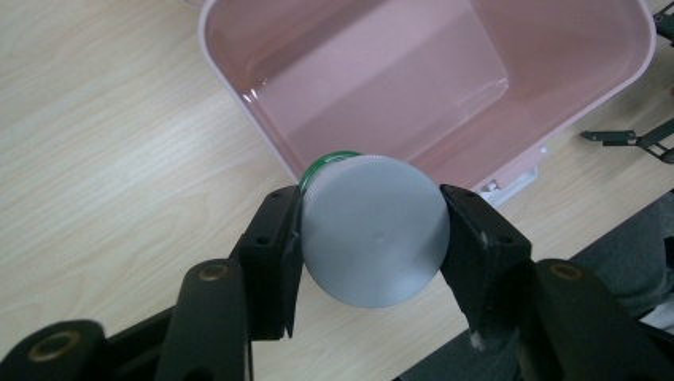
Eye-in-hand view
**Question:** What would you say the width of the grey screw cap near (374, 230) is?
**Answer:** roughly 39 mm

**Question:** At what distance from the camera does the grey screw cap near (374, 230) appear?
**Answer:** roughly 86 mm

